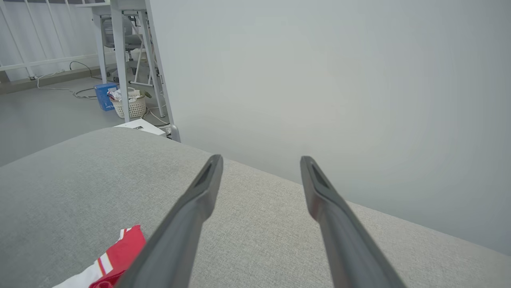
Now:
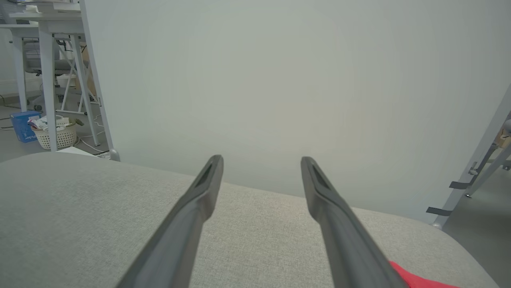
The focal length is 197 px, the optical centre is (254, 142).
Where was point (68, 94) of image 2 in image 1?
[140, 67]
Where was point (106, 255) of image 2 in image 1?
hidden
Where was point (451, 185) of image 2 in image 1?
out of view
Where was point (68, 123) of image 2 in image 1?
[139, 95]
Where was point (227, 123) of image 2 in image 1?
[284, 108]
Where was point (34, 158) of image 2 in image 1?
[105, 133]
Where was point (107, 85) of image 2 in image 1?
[167, 63]
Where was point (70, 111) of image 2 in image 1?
[142, 83]
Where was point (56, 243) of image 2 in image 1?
[113, 229]
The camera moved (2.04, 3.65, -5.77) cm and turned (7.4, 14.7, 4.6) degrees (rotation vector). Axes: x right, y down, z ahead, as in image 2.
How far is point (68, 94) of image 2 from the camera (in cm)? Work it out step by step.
In image 1: (140, 67)
Lens distortion: too large to triangulate
Estimated depth ≈ 213.7 cm
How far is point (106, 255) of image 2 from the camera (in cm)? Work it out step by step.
In image 1: hidden, so can't triangulate
Estimated depth ≈ 25.3 cm
